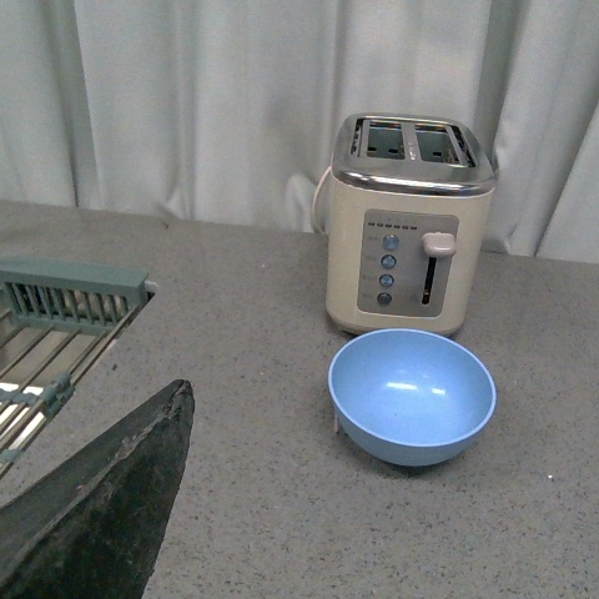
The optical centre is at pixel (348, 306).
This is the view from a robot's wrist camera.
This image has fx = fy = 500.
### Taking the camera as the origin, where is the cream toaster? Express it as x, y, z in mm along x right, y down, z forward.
(49, -104, 431)

